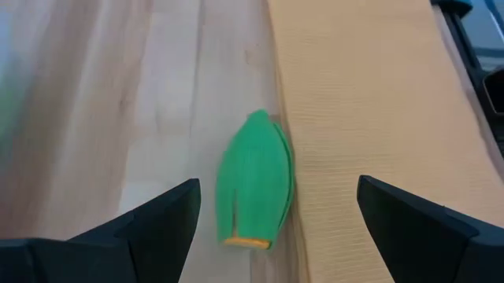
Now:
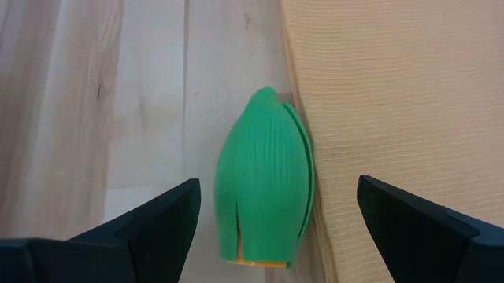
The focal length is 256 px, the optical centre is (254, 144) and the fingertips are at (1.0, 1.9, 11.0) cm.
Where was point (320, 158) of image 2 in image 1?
[300, 168]
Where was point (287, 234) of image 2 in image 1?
[271, 220]
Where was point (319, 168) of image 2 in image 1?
[298, 176]
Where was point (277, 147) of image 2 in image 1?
[267, 155]
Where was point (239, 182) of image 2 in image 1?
[237, 180]
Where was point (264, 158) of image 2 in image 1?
[257, 163]
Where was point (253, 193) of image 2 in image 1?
[247, 189]
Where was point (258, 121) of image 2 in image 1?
[254, 135]
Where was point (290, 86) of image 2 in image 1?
[279, 111]
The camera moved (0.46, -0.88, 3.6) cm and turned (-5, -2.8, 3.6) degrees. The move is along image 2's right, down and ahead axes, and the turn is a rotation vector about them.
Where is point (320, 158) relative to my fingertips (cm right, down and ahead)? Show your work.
In image 1: (300, 168)
Lens distortion: small
Corrected for the turn = (300, 168) rotated by (5, 2.8, -3.6) degrees = (314, 142)
Parallax in y = 142 - 158 = -16 px
Pixels from centre = 142 - 144 = -2 px
Depth = (focal length * move down - pixels from centre * move ahead) / parallax = (256 * (-0.88) - (-2) * 3.6) / (-16) = (-225.28 - (-7.2)) / (-16) = -218.08 / (-16) = 13.6 cm
Right of the camera = (x - centre x) * depth / focal length = (320 - 254) * 13.6 / 256 = 3.5 cm
Down from the camera = (y - centre y) * depth / focal length = (158 - 144) * 13.6 / 256 = 0.7 cm
From the fingertips = (right, down, depth) - fingertips = (3.5, 0.7, 13.6) - (1.0, 1.9, 11.0) = (2.5, -1.2, 2.6) cm
Between the fingers? no
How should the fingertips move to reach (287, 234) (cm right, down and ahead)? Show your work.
In image 1: (271, 220)
Lens distortion: small
Corrected for the turn = (271, 220) rotated by (5, 2.8, -3.6) degrees = (287, 195)
Parallax in y = 195 - 234 = -39 px
Pixels from centre = 195 - 144 = 51 px
Depth = (focal length * move down - pixels from centre * move ahead) / parallax = (256 * (-0.88) - 51 * 3.6) / (-39) = (-225.28 - 183.6) / (-39) = -408.88 / (-39) = 10.5 cm
Right of the camera = (x - centre x) * depth / focal length = (287 - 254) * 10.5 / 256 = 1.4 cm
Down from the camera = (y - centre y) * depth / focal length = (234 - 144) * 10.5 / 256 = 3.7 cm
From the fingertips = (right, down, depth) - fingertips = (1.4, 3.7, 10.5) - (1.0, 1.9, 11.0) = (0.4, 1.8, -0.5) cm
Between the fingers? maybe
